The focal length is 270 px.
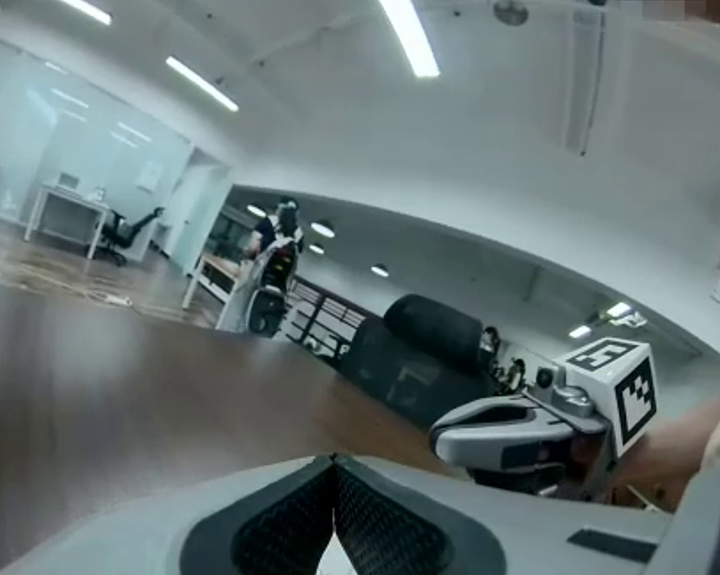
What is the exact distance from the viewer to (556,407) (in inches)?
7.56

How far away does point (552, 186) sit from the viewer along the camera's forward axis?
234.1 cm

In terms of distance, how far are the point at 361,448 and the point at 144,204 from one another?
5.03 metres

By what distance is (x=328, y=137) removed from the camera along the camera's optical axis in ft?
12.64

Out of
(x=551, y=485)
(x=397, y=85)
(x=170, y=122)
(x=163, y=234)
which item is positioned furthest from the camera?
(x=163, y=234)

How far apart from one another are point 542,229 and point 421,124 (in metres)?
1.89

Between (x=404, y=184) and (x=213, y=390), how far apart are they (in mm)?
3078

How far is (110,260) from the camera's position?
9.518 ft

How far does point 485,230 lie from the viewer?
2533 millimetres

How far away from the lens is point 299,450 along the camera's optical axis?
372 millimetres

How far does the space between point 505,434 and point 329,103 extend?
15.546 feet

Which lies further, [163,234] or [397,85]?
[163,234]

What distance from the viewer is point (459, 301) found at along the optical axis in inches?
182.68

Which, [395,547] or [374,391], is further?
[374,391]

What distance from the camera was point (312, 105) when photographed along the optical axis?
156.98 inches

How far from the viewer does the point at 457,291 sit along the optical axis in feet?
15.33

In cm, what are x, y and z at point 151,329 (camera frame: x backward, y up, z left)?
(-47.5, -8.1, 45.2)

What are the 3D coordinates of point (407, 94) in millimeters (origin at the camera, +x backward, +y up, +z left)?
(-3088, 2426, -641)

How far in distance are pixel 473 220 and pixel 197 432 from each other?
9.254 ft

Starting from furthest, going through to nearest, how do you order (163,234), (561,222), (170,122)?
1. (163,234)
2. (170,122)
3. (561,222)

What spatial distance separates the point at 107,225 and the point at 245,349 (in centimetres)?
394.1

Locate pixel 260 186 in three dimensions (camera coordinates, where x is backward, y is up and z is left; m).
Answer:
(-4.349, 1.777, 1.653)

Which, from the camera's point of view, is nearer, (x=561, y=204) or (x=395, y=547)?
(x=395, y=547)
